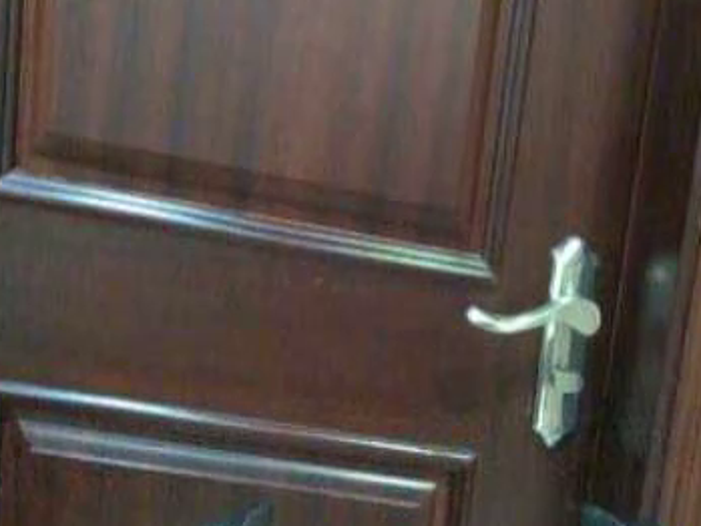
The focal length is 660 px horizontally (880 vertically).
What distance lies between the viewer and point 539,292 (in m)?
0.612

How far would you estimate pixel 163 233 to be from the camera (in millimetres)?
603

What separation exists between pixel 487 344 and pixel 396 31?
23.2cm

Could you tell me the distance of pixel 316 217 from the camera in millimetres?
606

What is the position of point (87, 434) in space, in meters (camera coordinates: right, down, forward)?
(-0.241, 0.120, 0.620)

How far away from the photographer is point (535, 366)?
2.020ft

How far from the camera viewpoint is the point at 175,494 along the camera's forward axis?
0.625 metres

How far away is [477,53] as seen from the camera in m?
0.591

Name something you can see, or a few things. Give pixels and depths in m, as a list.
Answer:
- dark wooden panelled door (250,117): 0.599 m

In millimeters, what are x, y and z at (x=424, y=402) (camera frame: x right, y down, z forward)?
(73, 100, 618)

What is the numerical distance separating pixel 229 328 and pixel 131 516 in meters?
0.167

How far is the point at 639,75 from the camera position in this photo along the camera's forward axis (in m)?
0.589

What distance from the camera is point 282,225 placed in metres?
0.602

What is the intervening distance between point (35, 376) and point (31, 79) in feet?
0.652

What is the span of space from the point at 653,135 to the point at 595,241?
0.289 ft
